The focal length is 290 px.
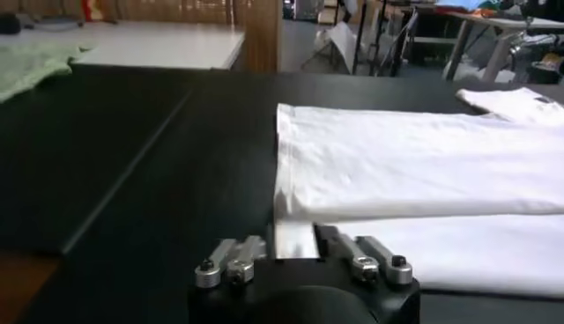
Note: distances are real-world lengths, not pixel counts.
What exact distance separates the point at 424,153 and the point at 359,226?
0.595ft

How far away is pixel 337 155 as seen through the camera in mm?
380

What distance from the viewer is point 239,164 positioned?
0.36 m

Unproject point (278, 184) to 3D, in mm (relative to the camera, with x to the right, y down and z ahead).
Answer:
(-4, 24, 322)

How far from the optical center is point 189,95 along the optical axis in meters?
0.53

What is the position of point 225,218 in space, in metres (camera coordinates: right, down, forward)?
(-0.056, 0.055, 0.284)

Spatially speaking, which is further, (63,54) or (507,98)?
(63,54)

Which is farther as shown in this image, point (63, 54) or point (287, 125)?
point (63, 54)

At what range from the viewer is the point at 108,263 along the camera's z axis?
0.24 metres

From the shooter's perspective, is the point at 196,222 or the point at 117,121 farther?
the point at 117,121

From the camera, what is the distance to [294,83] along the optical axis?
0.60 m

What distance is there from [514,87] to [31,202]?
86.0 cm

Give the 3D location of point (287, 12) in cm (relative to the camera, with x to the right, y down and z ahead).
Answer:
(10.4, -306.7, 588.3)

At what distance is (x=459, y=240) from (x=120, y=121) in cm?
47.1

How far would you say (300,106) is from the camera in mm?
497

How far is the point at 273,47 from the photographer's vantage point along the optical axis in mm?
1067

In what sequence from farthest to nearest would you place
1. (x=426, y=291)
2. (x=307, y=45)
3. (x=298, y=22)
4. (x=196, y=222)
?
(x=298, y=22) → (x=307, y=45) → (x=196, y=222) → (x=426, y=291)

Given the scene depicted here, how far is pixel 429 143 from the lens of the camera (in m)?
0.41

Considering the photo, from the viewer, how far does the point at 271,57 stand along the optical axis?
43.24 inches

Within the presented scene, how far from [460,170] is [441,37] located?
403.6 centimetres

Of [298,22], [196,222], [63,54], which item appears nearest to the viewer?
[196,222]

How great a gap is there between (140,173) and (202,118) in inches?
5.98

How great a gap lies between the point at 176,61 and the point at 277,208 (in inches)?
22.99
